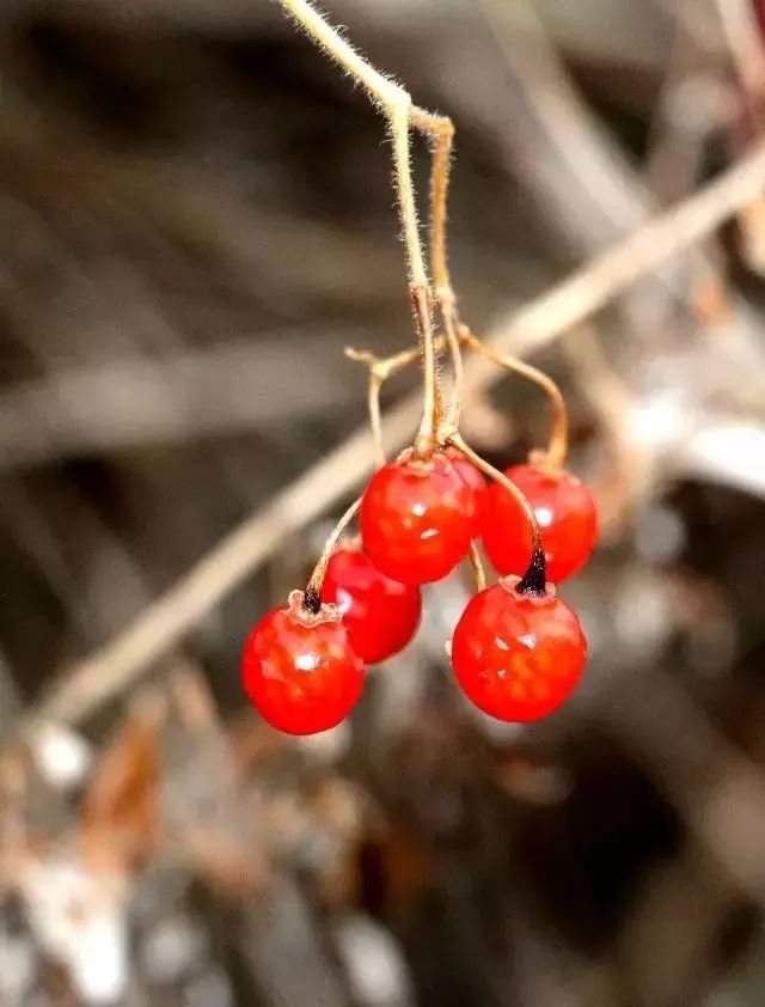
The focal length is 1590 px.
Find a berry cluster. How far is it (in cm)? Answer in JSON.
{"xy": [417, 553], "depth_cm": 9.9}
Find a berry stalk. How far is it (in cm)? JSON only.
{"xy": [538, 551], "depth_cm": 10.0}
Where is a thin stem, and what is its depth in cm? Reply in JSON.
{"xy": [438, 242], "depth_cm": 10.3}
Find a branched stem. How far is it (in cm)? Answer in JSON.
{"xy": [539, 380], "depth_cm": 11.1}
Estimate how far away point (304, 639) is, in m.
0.101
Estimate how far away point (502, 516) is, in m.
0.110
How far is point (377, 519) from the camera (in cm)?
9.9
